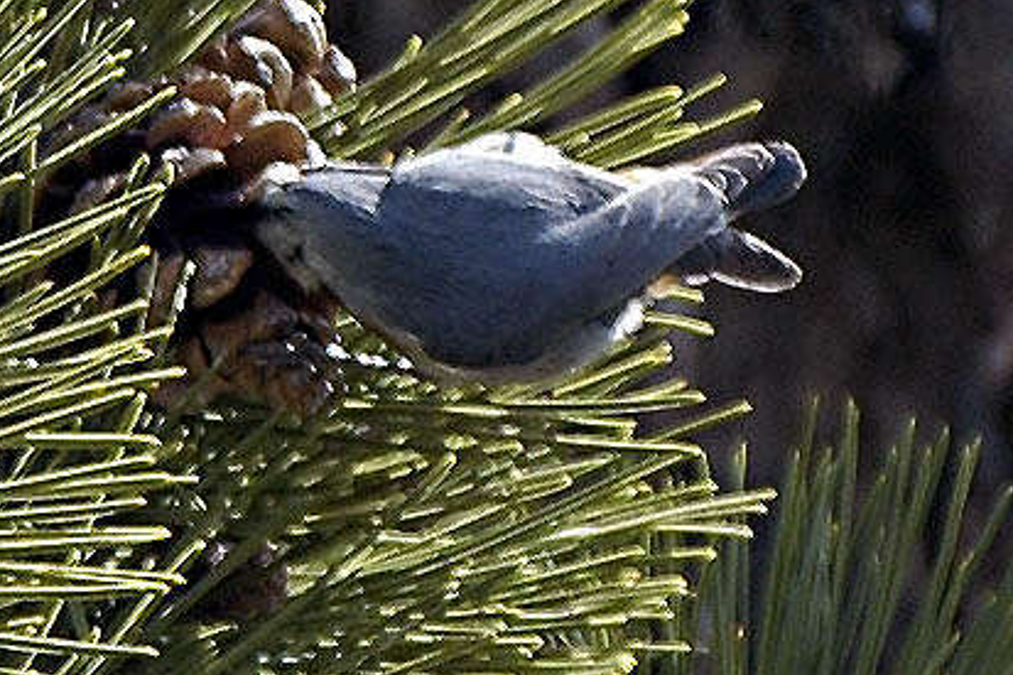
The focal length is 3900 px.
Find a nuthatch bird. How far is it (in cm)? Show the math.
Pixel: (523, 246)
Edge pixels: (263, 246), (803, 182)
Apparent size = sqrt((803 - 263)**2 + (246 - 182)**2) = 544 px
Physical size ~ 8.8 cm
Depth = focal length * physical size / apparent size = 3900 * 8.8 / 544 = 63.1 cm
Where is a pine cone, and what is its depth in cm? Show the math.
Pixel: (214, 190)
Edge pixels: (229, 33), (239, 396)
Apparent size = sqrt((239 - 229)**2 + (396 - 33)**2) = 363 px
Physical size ~ 6.1 cm
Depth = focal length * physical size / apparent size = 3900 * 6.1 / 363 = 65.5 cm
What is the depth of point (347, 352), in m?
0.67
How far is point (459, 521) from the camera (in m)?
0.68
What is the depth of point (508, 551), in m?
0.67
